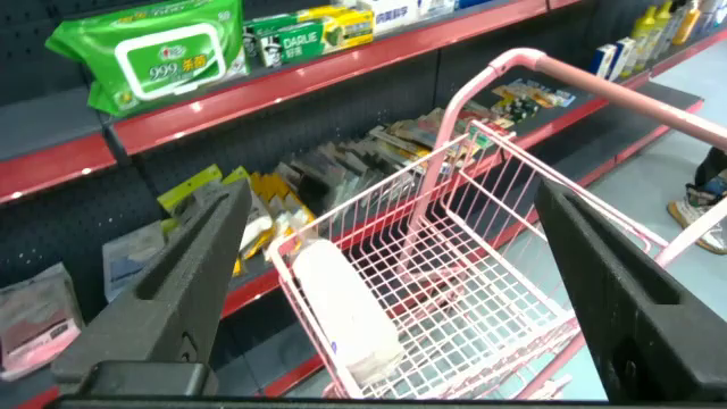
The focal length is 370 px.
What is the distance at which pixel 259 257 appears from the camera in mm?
828

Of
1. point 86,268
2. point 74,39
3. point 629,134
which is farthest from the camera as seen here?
point 629,134

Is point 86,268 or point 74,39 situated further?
point 86,268

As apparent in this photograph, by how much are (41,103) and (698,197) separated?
1.992 metres

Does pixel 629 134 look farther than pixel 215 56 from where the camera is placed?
Yes

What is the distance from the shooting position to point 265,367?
103.9 centimetres

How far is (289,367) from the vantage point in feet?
3.408

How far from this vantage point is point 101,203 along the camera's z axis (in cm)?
80.9

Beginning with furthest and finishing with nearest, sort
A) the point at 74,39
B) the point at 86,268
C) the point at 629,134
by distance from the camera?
the point at 629,134
the point at 86,268
the point at 74,39

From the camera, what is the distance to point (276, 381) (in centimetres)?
102.0

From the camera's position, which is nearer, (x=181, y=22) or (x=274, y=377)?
(x=181, y=22)

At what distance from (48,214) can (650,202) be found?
2129 mm

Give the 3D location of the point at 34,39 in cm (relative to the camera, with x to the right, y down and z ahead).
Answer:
(-49.8, -24.9, 56.6)

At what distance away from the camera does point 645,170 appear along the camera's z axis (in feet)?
5.902

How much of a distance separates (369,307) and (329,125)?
2.280 feet

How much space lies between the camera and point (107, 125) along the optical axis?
459 mm

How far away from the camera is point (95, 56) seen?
0.410 meters

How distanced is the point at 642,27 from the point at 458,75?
0.635m

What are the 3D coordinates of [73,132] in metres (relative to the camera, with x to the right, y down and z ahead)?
(-0.356, -0.087, 0.456)

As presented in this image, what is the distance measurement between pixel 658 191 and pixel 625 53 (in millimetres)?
825

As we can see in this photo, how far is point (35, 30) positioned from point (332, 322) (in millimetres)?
621

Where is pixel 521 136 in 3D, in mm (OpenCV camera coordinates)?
(480, -198, 1116)

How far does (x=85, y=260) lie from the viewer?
860mm
